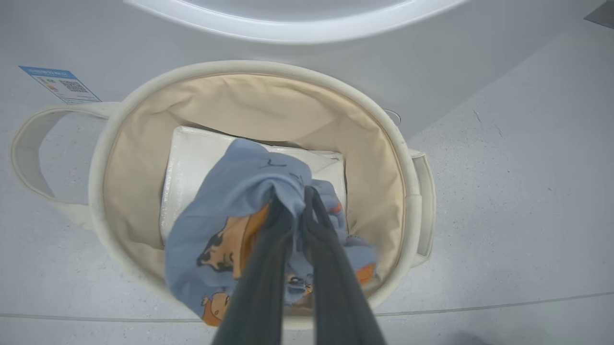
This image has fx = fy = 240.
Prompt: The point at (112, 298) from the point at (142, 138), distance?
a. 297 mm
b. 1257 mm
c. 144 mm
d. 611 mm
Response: a

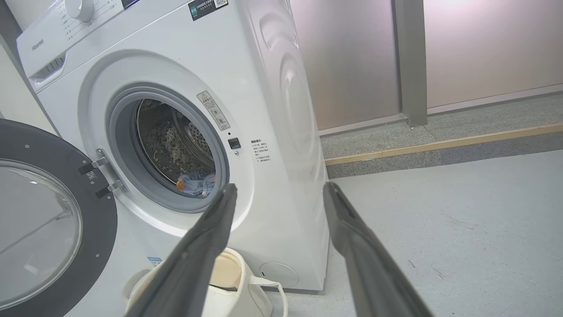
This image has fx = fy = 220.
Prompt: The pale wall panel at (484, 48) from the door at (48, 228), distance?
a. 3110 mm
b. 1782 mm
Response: b

